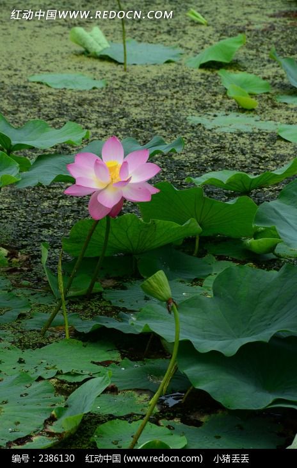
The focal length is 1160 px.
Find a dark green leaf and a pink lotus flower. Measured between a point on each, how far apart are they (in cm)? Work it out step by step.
Dark green leaf: pixel (128, 235), depth ≈ 276.6 cm
Pink lotus flower: pixel (112, 179), depth ≈ 243.0 cm
Offset in the image plane ≈ 12.1 cm
Depth offset = 276.6 - 243.0 = 33.6 cm
Total distance = sqrt(offset in the image plane^2 + depth offset^2) = sqrt(12.1^2 + 33.6^2) = 35.7 cm
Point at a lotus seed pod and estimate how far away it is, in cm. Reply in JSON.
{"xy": [157, 286], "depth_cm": 203.2}
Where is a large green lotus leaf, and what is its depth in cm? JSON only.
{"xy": [59, 161], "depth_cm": 287.9}
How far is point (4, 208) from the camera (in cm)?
328.0
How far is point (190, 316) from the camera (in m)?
2.34
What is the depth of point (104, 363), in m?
2.44
